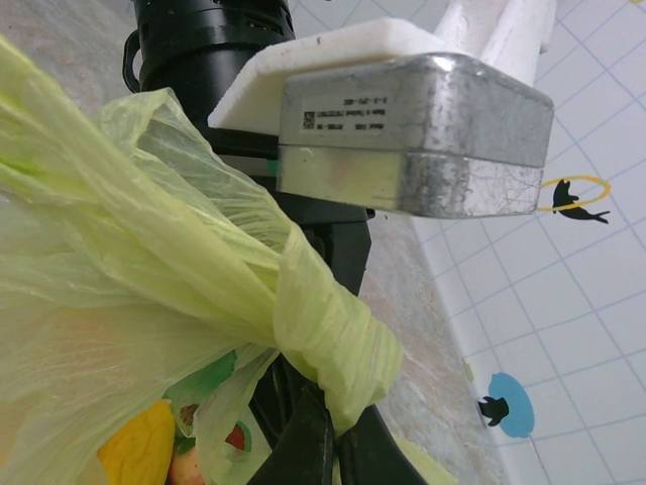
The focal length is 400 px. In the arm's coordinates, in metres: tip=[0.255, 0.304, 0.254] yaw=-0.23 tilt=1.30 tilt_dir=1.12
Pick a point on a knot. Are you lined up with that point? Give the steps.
Knot: at (328, 338)
Where the gripper would land if it went straight down: (335, 387)
Gap right in the image ≈ -0.017 m
Gap up in the image ≈ -0.002 m
Image right, in the arm's axes = (cos(yaw), sin(yaw)) = (cos(-0.23), sin(-0.23)) = (0.974, -0.228)
Image up, in the arm's axes = (-sin(yaw), cos(yaw)) = (0.228, 0.974)
Move = gap right × image right + gap up × image up = -0.017 × (0.974, -0.228) + (-0.002) × (0.228, 0.974) = (-0.017, 0.002) m
New position = tip + move = (0.255, 0.304) + (-0.017, 0.002) = (0.238, 0.306) m
Length of the move = √((-0.017)² + 0.002²) = 0.017 m
Lined up (within 0.02 m)? 0.017 < 0.02, so yes
